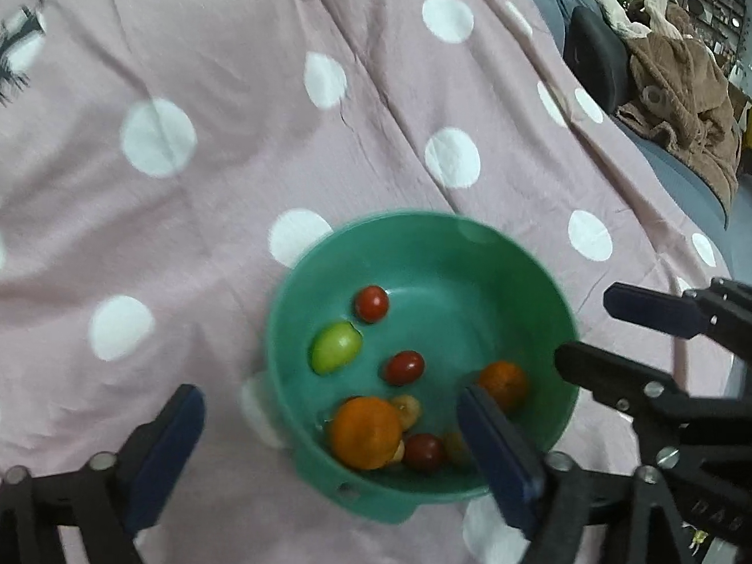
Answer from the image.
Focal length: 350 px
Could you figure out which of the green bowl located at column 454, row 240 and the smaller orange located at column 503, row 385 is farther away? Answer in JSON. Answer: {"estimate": "green bowl"}
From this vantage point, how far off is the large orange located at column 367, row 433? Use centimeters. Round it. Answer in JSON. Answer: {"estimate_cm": 19}
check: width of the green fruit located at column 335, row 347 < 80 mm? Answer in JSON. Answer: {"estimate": true}
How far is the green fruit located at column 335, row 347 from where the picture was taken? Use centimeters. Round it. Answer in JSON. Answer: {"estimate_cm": 26}
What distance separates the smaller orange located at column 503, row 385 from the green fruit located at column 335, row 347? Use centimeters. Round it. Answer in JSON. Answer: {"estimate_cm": 13}
